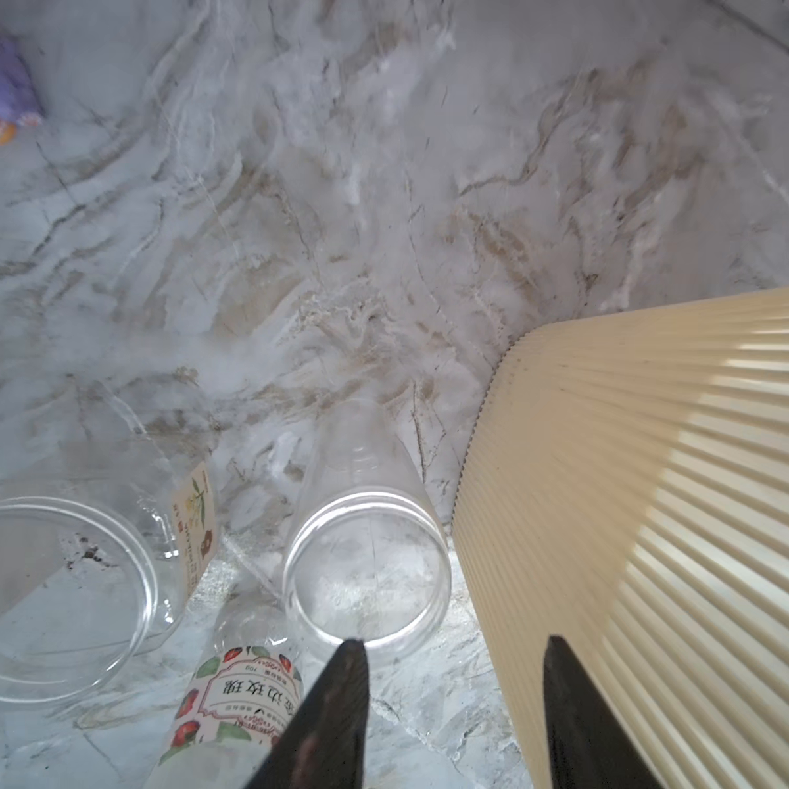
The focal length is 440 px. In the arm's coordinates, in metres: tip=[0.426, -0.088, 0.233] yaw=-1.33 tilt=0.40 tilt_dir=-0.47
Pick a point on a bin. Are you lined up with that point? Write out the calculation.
Bin: pixel (724, 477)
Going straight down, the gripper lands at: (374, 433)
Error right in the picture ≈ 0.072 m
Error up in the picture ≈ 0.031 m, ignoring height (the point only appears below the landing spot because of the viewpoint)
Picture right, in the arm's axes = (cos(yaw), sin(yaw)) = (cos(-1.33), sin(-1.33)) = (0.238, -0.971)
Picture up, in the arm's axes = (-sin(yaw), cos(yaw)) = (0.971, 0.238)
Move = error right × picture right + error up × picture up = 0.072 × (0.238, -0.971) + 0.031 × (0.971, 0.238) = (0.047, -0.063) m
Goal = tip + move = (0.426, -0.088) + (0.047, -0.063) = (0.473, -0.151) m
Distance to move = √(0.047² + (-0.063)²) = 0.079 m
Lined up (within 0.02 m)? 0.079 ≥ 0.02, so no
